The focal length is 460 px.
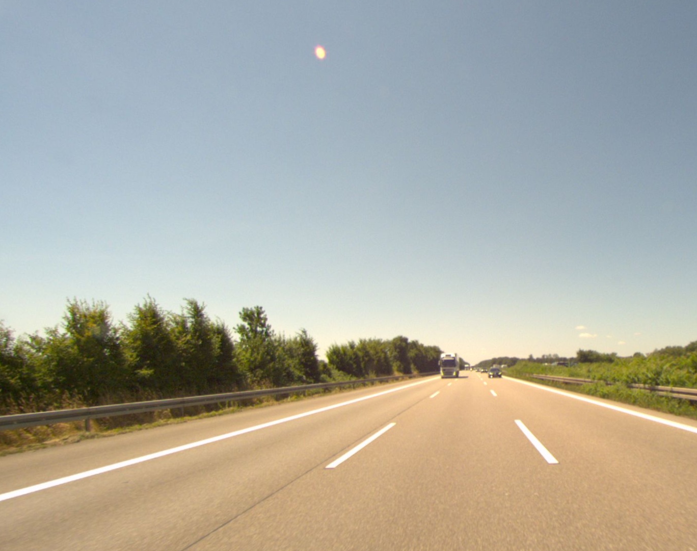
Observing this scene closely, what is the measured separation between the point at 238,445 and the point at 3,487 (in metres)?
3.97

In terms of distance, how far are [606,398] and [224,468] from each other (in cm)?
1573

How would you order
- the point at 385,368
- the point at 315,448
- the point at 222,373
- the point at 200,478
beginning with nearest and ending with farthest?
the point at 200,478
the point at 315,448
the point at 222,373
the point at 385,368

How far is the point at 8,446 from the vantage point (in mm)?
13908

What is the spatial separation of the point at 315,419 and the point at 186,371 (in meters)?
9.20

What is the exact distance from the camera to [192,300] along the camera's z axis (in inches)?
981

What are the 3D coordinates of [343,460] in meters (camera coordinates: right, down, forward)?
(-0.09, 3.36, 8.39)

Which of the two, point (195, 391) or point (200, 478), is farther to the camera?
point (195, 391)

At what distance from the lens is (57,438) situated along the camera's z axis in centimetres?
1548

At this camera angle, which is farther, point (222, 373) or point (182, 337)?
point (222, 373)

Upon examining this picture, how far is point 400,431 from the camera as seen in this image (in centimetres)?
1189

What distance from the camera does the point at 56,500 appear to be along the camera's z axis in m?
7.24

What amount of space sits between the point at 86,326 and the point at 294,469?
13.3 metres

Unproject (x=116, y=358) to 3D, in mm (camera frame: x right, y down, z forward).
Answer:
(-8138, 3249, 19627)

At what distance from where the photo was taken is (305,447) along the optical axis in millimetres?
10318

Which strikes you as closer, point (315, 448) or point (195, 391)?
point (315, 448)

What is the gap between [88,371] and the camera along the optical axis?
18282 mm

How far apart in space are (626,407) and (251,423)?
13.0m

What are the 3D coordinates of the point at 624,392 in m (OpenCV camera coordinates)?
(10.46, 4.22, 15.39)

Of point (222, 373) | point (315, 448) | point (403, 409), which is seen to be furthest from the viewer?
point (222, 373)

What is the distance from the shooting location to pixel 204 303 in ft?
82.0

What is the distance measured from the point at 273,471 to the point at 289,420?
8.47 m

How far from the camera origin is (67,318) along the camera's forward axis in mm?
18661
